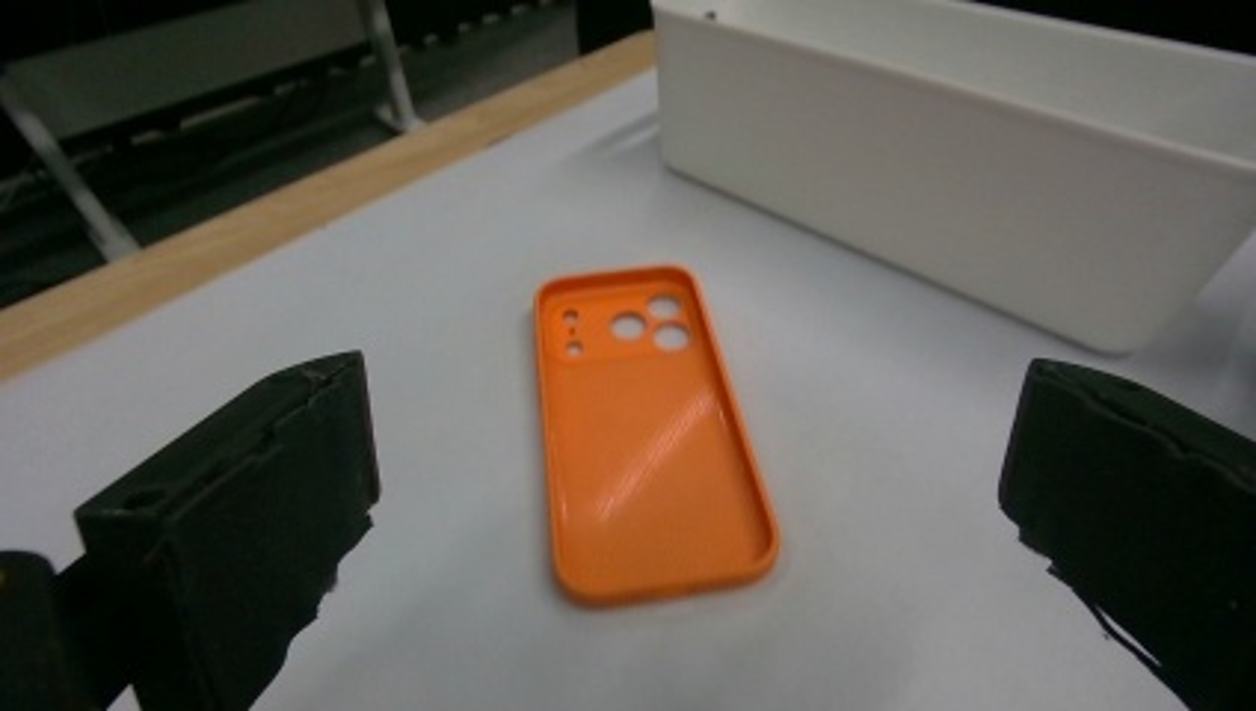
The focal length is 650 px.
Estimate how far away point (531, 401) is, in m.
0.266
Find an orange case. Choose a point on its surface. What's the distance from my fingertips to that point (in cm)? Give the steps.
Where the fingertips would meet: pixel (682, 398), depth ≈ 11.4 cm
Orange case: pixel (662, 511), depth ≈ 22.7 cm
Forward = object depth - fingertip depth = 22.7 - 11.4 = 11.3 cm
Right of the fingertips ≈ 0.2 cm
Down from the fingertips ≈ 4.7 cm
Distance = √(forward² + right² + down²) = √(11.3² + 0.2² + 4.7²) = 12.2 cm
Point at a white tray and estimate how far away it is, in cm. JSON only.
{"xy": [1014, 149], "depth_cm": 24.6}
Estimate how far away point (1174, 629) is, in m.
0.065
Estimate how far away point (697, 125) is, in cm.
34.8
